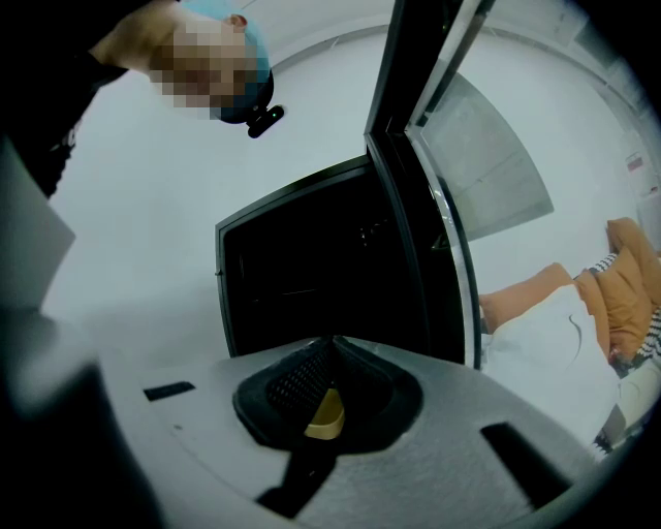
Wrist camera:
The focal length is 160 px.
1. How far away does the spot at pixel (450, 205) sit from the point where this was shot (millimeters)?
112 millimeters
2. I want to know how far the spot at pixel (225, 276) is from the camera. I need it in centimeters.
27.7 centimeters
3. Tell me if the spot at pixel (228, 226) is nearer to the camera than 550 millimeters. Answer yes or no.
Yes
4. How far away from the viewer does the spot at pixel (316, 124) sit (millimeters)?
601 millimeters
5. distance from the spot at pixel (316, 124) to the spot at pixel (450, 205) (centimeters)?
80.1 centimeters
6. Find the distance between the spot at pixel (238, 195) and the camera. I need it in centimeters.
71.0 centimeters
